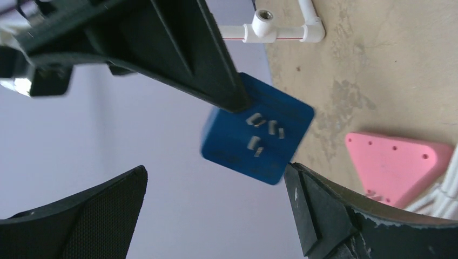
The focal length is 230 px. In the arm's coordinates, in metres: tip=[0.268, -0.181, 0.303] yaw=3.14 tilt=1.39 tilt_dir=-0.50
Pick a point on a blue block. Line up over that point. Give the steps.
Blue block: pixel (229, 133)
Spot straight below the gripper: (242, 167)
Gap right in the picture: about -0.003 m
Gap up in the picture: about 0.023 m
Picture right, in the arm's axes = (cos(yaw), sin(yaw)) = (cos(3.14), sin(3.14)) = (-1.000, 0.002)
Picture up, in the arm's axes = (-sin(yaw), cos(yaw)) = (-0.002, -1.000)
Move = gap right * picture right + gap up * picture up = -0.003 * (-1.000, 0.002) + 0.023 * (-0.002, -1.000) = (0.003, -0.023) m
Target = tip + move = (0.268, -0.181) + (0.003, -0.023) = (0.271, -0.204) m
Length of the move = sqrt(0.003^2 + (-0.023)^2) = 0.023 m
Lined up to begin with (within 0.02 m)? 0.023 >= 0.02, so no
